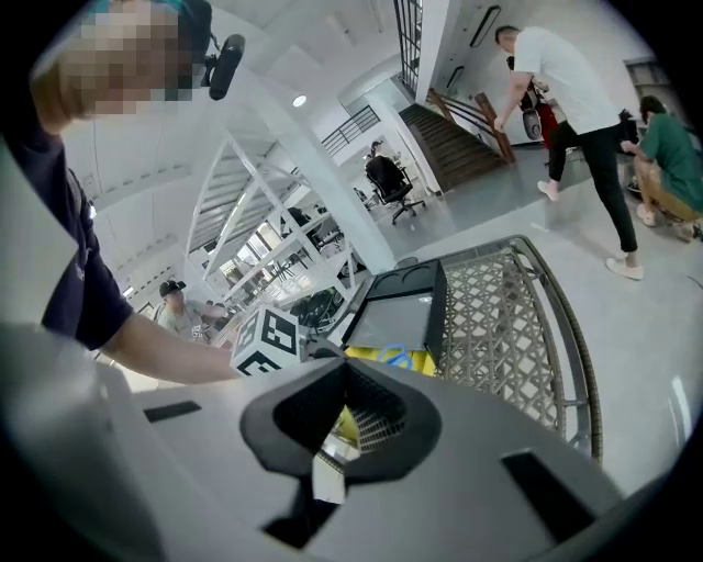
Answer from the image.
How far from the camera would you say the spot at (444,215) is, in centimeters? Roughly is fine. 175 cm
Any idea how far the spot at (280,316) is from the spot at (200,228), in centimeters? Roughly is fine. 220 cm
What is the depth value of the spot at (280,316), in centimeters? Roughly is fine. 21 cm
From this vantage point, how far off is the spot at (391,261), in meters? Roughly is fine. 1.56 m
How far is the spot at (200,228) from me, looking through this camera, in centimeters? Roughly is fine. 151 cm
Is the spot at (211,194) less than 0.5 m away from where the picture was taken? No
